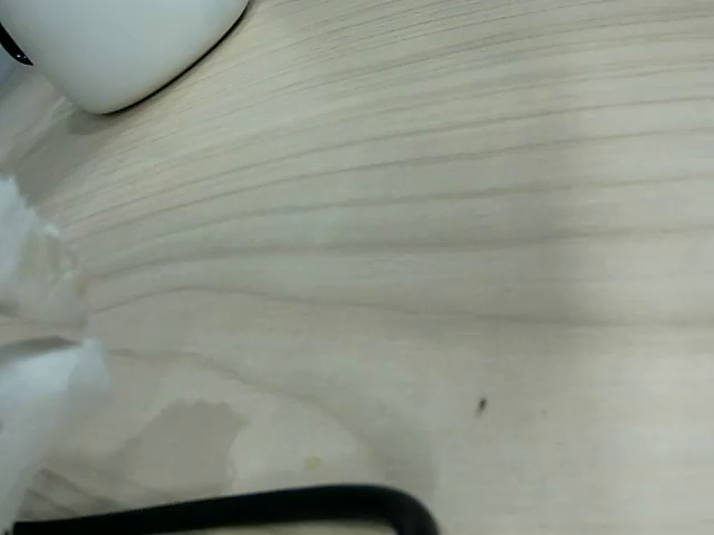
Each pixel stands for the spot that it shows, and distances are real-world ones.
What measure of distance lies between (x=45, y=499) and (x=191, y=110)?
0.356 feet

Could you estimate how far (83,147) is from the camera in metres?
0.195

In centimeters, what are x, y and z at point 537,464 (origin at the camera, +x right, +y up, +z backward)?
(1.6, -1.9, -6.6)

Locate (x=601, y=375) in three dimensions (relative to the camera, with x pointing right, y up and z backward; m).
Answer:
(0.023, -0.010, -0.069)

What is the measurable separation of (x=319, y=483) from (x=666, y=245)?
0.051 m

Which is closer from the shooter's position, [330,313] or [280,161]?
[330,313]

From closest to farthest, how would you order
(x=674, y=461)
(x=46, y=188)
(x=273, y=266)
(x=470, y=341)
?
1. (x=674, y=461)
2. (x=470, y=341)
3. (x=273, y=266)
4. (x=46, y=188)

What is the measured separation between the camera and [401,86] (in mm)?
123

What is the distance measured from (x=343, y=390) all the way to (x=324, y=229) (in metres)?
0.032

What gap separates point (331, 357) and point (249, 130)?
2.80 inches

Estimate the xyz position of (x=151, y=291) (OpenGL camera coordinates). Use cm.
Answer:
(-4.5, -0.2, -11.9)

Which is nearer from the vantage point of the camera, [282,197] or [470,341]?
[470,341]

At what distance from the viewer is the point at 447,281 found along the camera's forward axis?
0.088 m

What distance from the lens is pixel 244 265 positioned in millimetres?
110

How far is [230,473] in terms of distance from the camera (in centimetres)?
8.4

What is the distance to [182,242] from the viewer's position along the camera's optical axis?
124 millimetres

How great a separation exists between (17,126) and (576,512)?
328mm

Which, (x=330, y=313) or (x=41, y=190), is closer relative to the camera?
(x=330, y=313)

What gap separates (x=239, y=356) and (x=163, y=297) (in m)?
0.028

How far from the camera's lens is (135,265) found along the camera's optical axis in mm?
128

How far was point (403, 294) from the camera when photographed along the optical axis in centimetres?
9.0

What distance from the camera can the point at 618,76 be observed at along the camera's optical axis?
9.8 centimetres

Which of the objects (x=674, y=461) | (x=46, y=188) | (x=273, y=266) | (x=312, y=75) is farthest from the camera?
(x=46, y=188)
